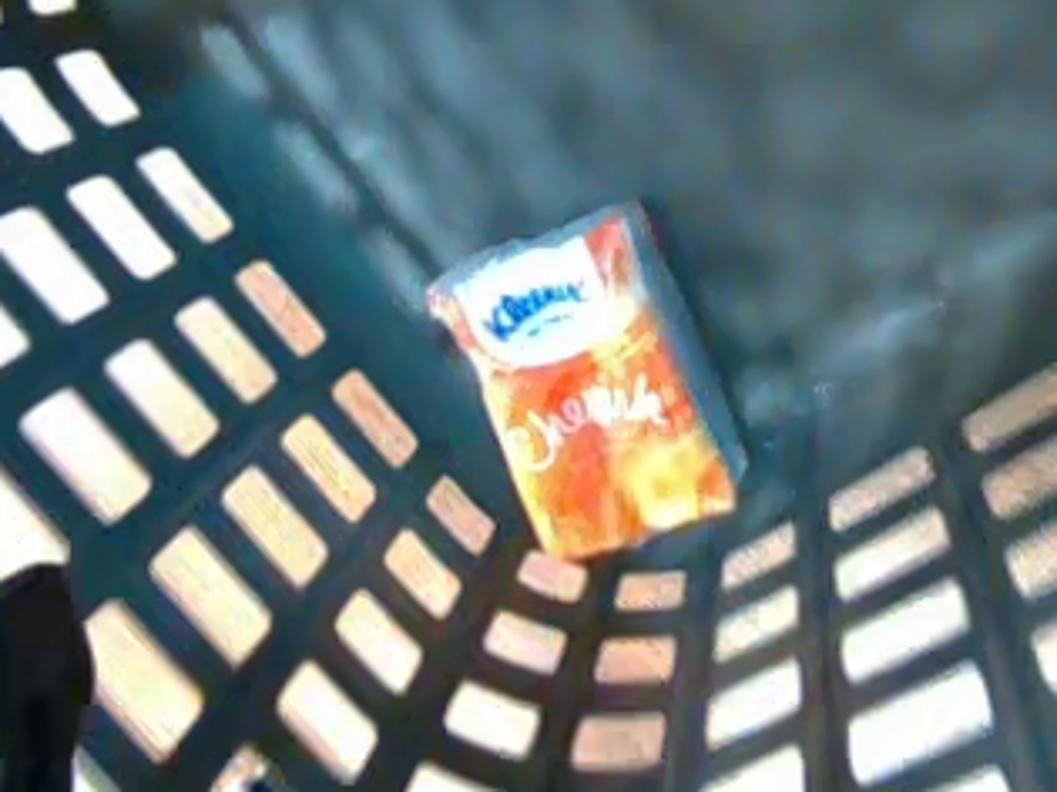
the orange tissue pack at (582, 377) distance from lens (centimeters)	25
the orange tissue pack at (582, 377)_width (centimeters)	5
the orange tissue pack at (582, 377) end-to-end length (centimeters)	8
